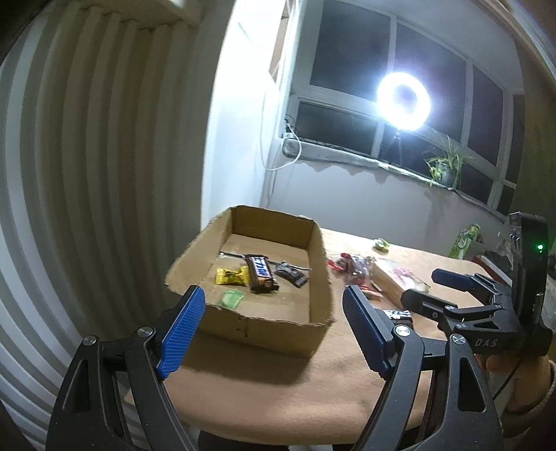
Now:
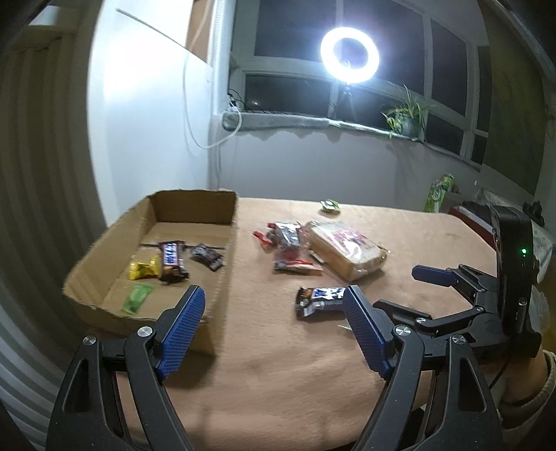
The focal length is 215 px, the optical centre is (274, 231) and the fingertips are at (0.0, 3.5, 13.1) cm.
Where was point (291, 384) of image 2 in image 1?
[367, 380]
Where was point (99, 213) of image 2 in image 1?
[194, 216]
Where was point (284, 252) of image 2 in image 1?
[355, 279]
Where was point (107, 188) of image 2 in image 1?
[207, 192]
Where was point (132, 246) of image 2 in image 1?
[214, 253]
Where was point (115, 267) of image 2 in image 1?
[202, 270]
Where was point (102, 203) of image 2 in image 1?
[202, 206]
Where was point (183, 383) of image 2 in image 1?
[282, 380]
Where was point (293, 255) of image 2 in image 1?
[360, 282]
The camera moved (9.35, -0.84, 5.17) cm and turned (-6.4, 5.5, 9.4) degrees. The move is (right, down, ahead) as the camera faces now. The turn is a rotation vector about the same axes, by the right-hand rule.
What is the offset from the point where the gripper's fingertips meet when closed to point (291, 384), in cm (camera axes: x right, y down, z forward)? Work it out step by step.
Same point in image 1: (367, 380)
Lens distortion: too large to triangulate
Estimated depth: about 15.2 cm
Right of the camera: about 1.5 cm
Down from the camera: about 13.3 cm
Offset = (right, down, depth) - fingertips = (1.5, 13.3, 15.2) - (0.0, 3.5, 13.1) = (1.5, 9.8, 2.1) cm
Between the fingers? no
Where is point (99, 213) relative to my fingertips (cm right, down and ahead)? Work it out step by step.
Same point in image 1: (194, 216)
Lens distortion: too large to triangulate
Estimated depth: about 21.4 cm
Right of the camera: about -23.3 cm
Down from the camera: about -2.4 cm
Offset = (right, down, depth) - fingertips = (-23.3, -2.4, 21.4) - (0.0, 3.5, 13.1) = (-23.3, -5.9, 8.3) cm
Between the fingers? no
